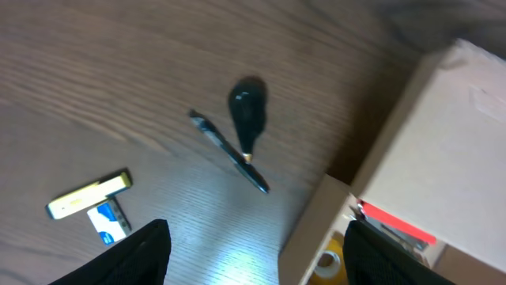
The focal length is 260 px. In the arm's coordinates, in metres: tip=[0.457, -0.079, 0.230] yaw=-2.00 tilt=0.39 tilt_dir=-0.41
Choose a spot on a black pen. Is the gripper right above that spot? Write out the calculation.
Black pen: pixel (202, 123)
Where the gripper would land: (256, 156)
Offset right in the image ≈ -0.067 m
Offset up in the image ≈ 0.042 m
Image right, in the arm's axes = (cos(yaw), sin(yaw)) = (cos(-2.00), sin(-2.00)) = (-0.416, -0.909)
Image up, in the arm's axes = (-sin(yaw), cos(yaw)) = (0.909, -0.416)
Move = offset right × image right + offset up × image up = -0.067 × (-0.416, -0.909) + 0.042 × (0.909, -0.416) = (0.066, 0.043) m
Goal = tip + move = (0.457, -0.079) + (0.066, 0.043) = (0.523, -0.036) m
Length of the move = √(0.066² + 0.043²) = 0.079 m
Lined up (within 0.02 m)? 0.079 ≥ 0.02, so no
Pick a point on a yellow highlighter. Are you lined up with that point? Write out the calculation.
Yellow highlighter: pixel (115, 183)
Where the gripper would land: (256, 156)
Offset right in the image ≈ -0.181 m
Offset up in the image ≈ -0.035 m
Image right, in the arm's axes = (cos(yaw), sin(yaw)) = (cos(-2.00), sin(-2.00)) = (-0.416, -0.909)
Image up, in the arm's axes = (-sin(yaw), cos(yaw)) = (0.909, -0.416)
Move = offset right × image right + offset up × image up = -0.181 × (-0.416, -0.909) + (-0.035) × (0.909, -0.416) = (0.043, 0.179) m
Goal = tip + move = (0.457, -0.079) + (0.043, 0.179) = (0.500, 0.100) m
Length of the move = √(0.043² + 0.179²) = 0.184 m
Lined up (within 0.02 m)? 0.184 ≥ 0.02, so no
